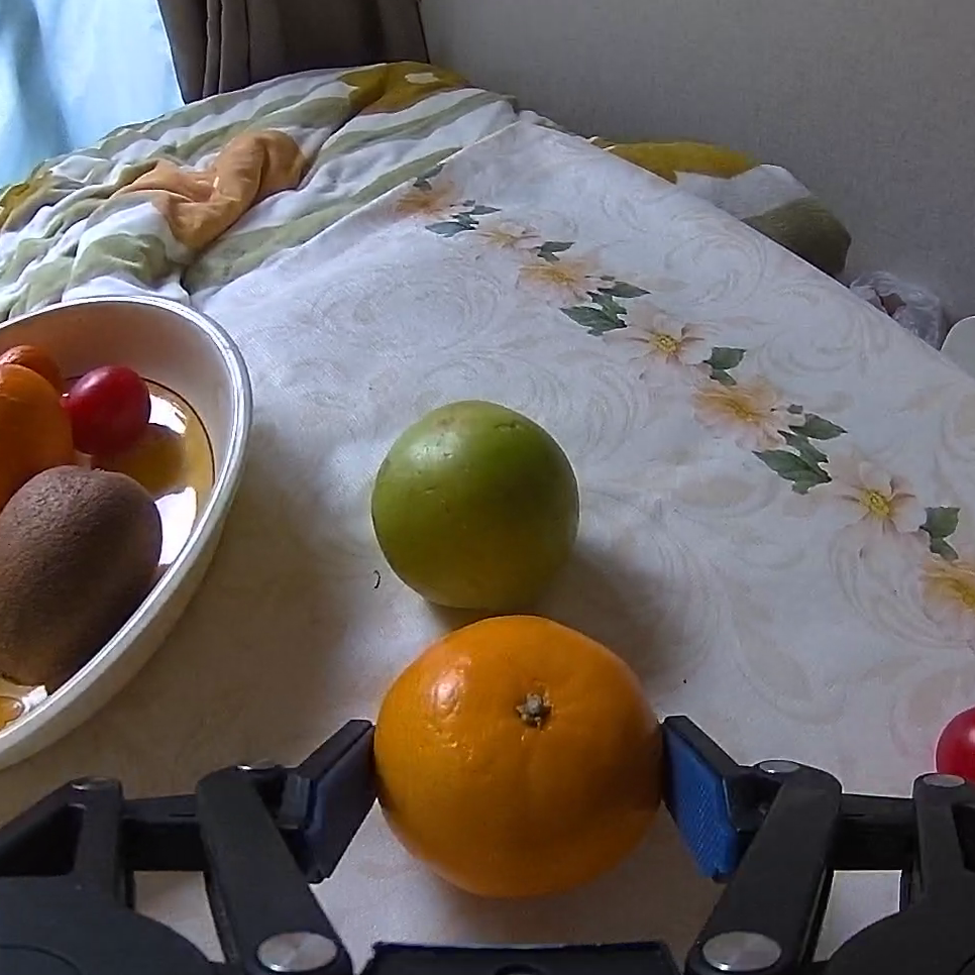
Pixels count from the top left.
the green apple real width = 5.3 cm.
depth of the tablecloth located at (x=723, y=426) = 23.9 cm.
